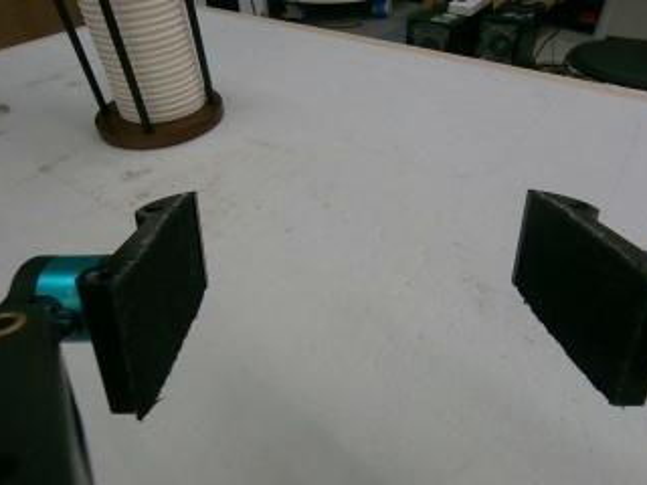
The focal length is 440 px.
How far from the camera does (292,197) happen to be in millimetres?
293

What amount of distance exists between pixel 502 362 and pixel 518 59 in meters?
1.817

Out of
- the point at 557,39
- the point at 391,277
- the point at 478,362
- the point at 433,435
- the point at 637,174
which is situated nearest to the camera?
the point at 433,435

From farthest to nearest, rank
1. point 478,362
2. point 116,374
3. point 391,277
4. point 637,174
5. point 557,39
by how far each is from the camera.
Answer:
point 557,39 → point 637,174 → point 391,277 → point 478,362 → point 116,374

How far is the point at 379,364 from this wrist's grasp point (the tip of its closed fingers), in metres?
0.098

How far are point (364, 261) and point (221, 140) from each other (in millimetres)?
176

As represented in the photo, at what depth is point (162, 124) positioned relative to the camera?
35.2 cm

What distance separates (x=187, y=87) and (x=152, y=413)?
0.860 feet

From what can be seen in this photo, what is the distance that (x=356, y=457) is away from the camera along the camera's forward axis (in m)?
0.167

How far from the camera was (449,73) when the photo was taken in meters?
0.436

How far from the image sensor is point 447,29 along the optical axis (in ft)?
5.017

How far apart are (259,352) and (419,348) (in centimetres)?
7.4

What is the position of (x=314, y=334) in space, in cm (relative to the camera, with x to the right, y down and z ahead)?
(-0.4, 4.4, 21.0)

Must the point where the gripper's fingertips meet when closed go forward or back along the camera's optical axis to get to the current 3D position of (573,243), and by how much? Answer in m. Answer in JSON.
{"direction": "back", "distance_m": 0.021}

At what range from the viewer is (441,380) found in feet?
0.621

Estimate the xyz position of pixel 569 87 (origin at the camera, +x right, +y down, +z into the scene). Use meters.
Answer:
(0.226, -0.143, 0.401)

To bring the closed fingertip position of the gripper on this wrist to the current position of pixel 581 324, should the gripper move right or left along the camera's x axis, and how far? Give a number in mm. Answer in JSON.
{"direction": "right", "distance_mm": 43}

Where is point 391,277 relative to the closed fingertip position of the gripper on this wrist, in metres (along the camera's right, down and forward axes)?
(0.027, 0.012, 0.122)

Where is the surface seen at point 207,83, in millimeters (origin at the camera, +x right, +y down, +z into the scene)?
(-98, -135, 371)

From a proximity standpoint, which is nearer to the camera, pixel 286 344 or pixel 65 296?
pixel 65 296

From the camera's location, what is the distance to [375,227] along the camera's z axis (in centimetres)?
26.6

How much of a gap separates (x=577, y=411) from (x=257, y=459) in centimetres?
12.9

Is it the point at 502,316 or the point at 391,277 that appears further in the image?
the point at 391,277

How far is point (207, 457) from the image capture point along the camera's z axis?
0.169 m

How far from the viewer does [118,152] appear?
34.6cm

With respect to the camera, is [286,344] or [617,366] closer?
[617,366]

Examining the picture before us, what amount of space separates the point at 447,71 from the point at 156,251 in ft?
1.400
